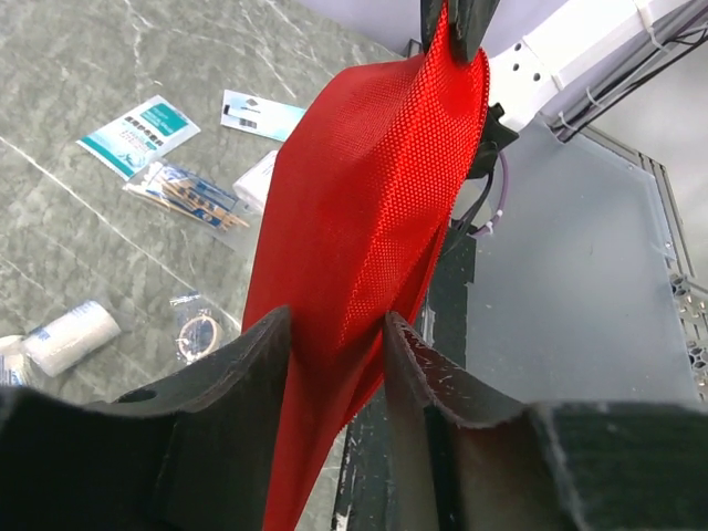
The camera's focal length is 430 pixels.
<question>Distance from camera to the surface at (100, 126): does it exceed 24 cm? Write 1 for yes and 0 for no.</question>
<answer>1</answer>
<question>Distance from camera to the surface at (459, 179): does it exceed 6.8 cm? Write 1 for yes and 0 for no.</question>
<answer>1</answer>
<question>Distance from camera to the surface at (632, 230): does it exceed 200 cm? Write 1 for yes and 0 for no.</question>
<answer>0</answer>
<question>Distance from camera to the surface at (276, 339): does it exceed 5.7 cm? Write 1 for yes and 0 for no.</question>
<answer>1</answer>
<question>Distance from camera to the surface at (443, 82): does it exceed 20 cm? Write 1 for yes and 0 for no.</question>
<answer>0</answer>
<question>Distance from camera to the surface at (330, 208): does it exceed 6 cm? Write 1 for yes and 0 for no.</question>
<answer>1</answer>
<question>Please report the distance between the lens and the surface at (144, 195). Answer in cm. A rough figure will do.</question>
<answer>38</answer>
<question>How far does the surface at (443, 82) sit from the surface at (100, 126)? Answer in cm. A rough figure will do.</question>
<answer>41</answer>
